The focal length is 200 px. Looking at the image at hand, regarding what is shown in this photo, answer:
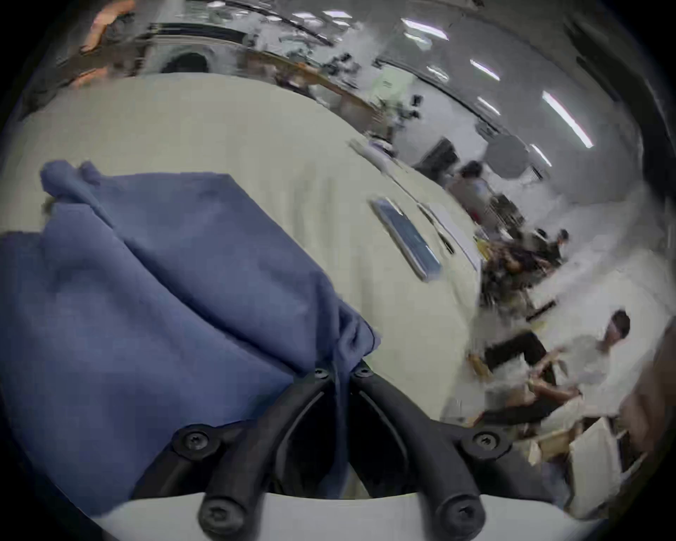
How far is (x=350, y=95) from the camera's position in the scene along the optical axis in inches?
56.79

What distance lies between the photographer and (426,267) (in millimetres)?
248

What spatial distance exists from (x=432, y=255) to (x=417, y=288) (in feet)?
0.324

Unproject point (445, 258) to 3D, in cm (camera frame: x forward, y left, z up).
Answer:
(31.9, -18.7, 2.2)

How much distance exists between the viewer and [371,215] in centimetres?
25.2

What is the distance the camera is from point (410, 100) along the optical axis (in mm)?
2801

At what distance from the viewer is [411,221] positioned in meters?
0.317

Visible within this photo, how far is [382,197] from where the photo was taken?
0.312 m

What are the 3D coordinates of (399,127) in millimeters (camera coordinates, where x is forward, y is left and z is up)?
(3133, -1189, 2788)

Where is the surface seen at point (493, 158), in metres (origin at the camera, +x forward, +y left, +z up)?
(2.185, -2.430, 1.769)

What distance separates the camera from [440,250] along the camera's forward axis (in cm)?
32.7

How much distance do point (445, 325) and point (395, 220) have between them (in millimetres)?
157

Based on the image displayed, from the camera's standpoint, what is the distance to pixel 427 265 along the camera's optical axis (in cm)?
25.3

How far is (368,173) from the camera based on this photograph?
35.2cm
